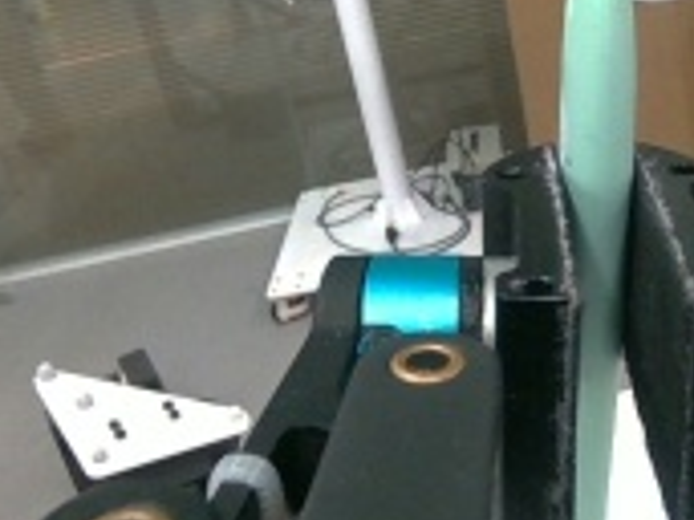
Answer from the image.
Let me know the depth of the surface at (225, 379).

2.04 metres

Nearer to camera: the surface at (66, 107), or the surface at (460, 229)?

the surface at (460, 229)

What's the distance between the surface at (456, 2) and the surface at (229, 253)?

0.97 metres

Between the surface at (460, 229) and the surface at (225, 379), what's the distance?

0.66 metres

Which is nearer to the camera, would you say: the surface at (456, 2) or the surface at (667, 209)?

the surface at (667, 209)

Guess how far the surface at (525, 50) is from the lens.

1.80 metres

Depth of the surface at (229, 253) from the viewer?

2.66 metres

